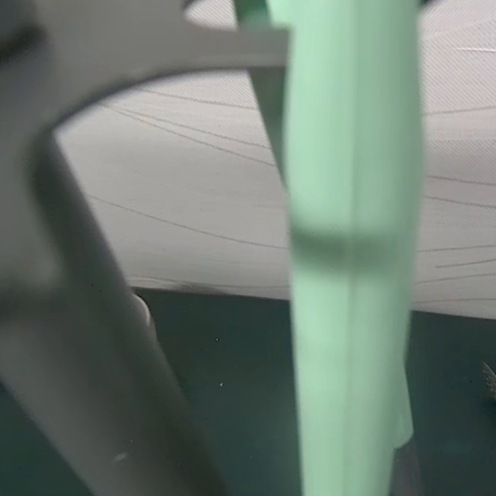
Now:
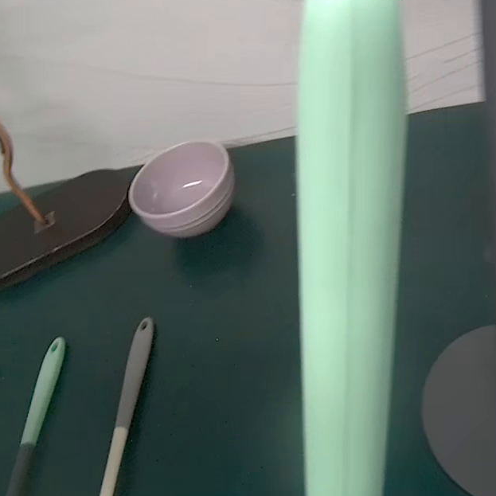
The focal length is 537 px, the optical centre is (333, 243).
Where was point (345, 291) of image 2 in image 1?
moved
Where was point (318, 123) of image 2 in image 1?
moved
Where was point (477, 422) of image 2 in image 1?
out of view
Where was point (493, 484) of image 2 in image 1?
out of view
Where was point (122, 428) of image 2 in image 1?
out of view
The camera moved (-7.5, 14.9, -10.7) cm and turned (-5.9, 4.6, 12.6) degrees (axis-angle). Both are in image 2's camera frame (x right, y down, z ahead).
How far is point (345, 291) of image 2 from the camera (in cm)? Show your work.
Same point in image 1: it moved, so can't triangulate
Depth: about 5.6 cm
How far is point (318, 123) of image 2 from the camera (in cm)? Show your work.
Same point in image 1: it moved, so can't triangulate
Depth: about 5.0 cm
